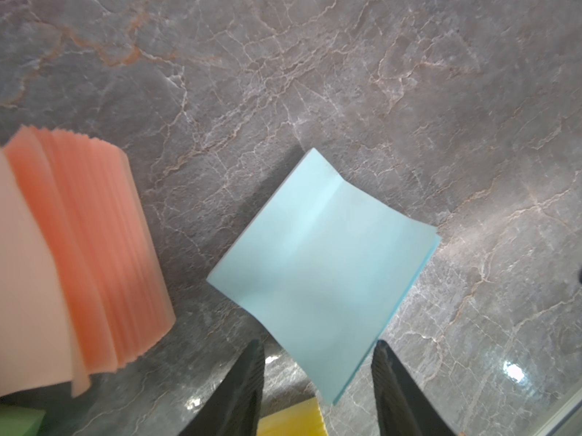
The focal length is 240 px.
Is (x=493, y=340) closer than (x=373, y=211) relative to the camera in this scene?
No

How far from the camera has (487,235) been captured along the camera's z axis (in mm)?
151

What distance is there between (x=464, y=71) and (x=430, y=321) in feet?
0.503

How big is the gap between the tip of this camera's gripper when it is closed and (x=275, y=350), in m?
0.039

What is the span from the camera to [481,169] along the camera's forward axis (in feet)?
0.495

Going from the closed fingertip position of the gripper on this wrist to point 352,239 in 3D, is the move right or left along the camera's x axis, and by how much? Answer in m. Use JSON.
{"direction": "right", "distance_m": 0.021}

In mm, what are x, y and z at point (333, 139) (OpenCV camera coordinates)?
(25, -41, 134)

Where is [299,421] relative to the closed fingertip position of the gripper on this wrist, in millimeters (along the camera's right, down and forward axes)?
(-5, 42, 23)

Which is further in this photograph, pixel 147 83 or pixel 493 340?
pixel 493 340

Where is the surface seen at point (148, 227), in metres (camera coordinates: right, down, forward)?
(-0.064, 0.004, 0.119)

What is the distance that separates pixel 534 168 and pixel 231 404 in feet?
0.745

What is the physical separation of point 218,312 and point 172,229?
4.3 cm

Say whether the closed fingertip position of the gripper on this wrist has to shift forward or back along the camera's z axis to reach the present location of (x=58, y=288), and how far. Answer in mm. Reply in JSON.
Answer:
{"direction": "back", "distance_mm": 18}

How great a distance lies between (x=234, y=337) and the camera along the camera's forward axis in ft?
0.406

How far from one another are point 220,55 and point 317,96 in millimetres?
52

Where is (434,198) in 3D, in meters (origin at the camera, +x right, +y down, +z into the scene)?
(0.090, -0.011, 0.144)

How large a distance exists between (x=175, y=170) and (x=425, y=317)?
0.158 m

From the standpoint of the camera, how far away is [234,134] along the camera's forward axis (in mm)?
126

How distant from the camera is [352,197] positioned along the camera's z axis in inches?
5.02

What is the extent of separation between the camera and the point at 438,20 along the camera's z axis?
0.482 ft

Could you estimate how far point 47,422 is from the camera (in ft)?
0.366

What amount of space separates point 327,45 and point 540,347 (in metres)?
0.238

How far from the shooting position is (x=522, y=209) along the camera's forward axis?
15.6cm

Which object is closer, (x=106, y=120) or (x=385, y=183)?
(x=106, y=120)

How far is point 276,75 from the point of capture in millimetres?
129
